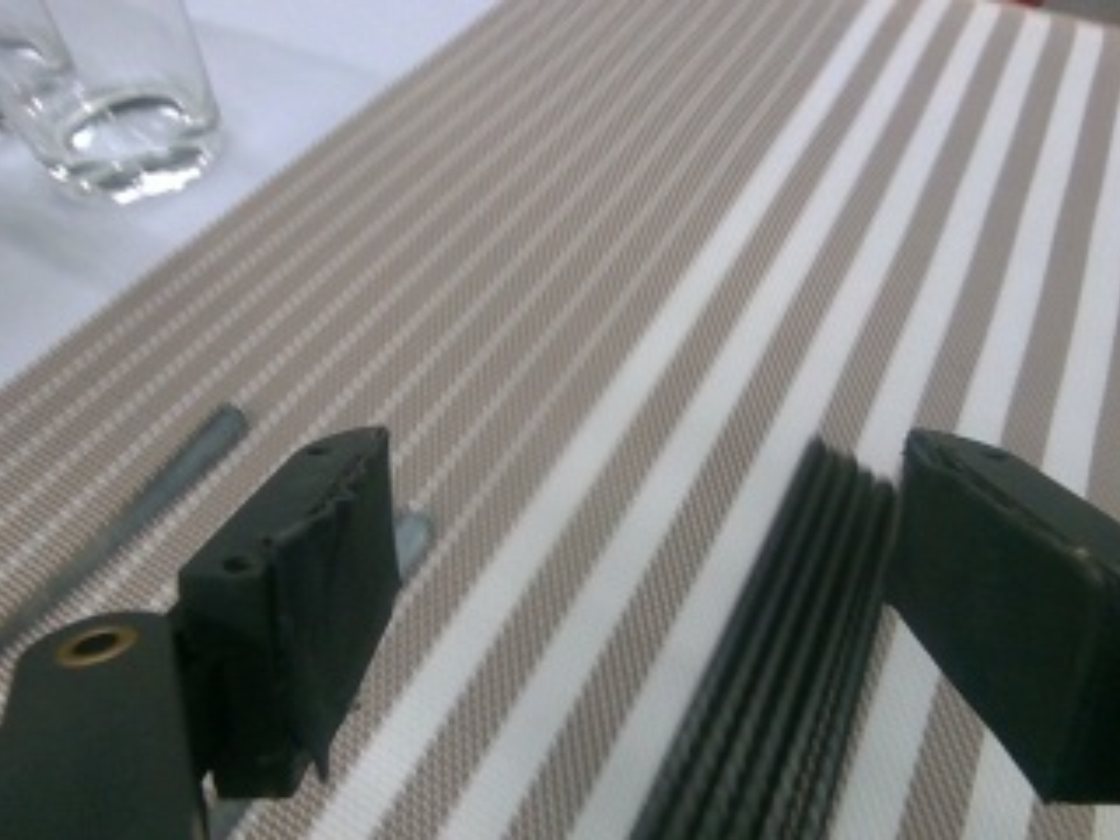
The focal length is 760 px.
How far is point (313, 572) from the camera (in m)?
0.07
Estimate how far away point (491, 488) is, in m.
0.20
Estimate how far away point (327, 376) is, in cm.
21.8
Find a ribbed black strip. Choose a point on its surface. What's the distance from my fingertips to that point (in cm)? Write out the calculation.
Where the fingertips would meet: pixel (633, 465), depth ~ 11.2 cm
Ribbed black strip: pixel (768, 684), depth ~ 16.3 cm
Ahead = object depth - fingertip depth = 16.3 - 11.2 = 5.1 cm
Right of the fingertips ~ 3.3 cm
Down from the fingertips ~ 5.0 cm
Total distance = sqrt(ahead**2 + right**2 + down**2) = sqrt(5.1**2 + 3.3**2 + 5.0**2) = 7.9 cm
